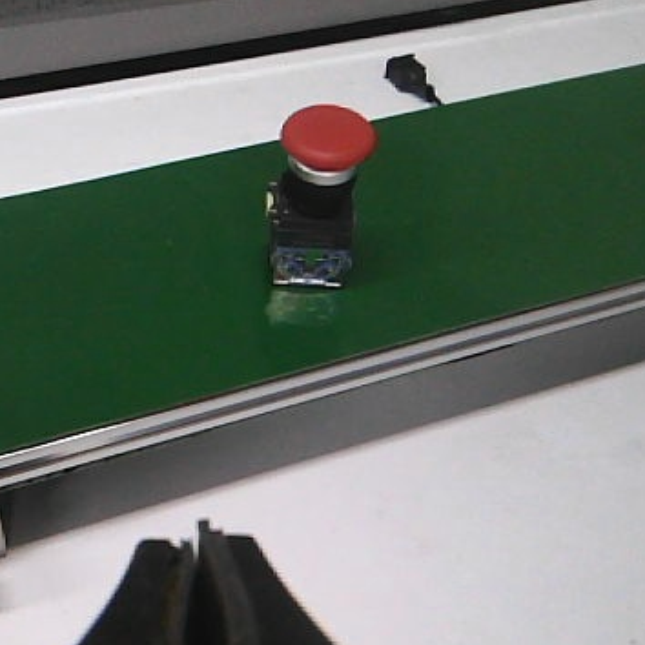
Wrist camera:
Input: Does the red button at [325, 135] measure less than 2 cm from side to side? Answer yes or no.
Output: no
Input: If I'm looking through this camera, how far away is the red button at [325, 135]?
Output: The red button at [325, 135] sits about 35.9 cm away.
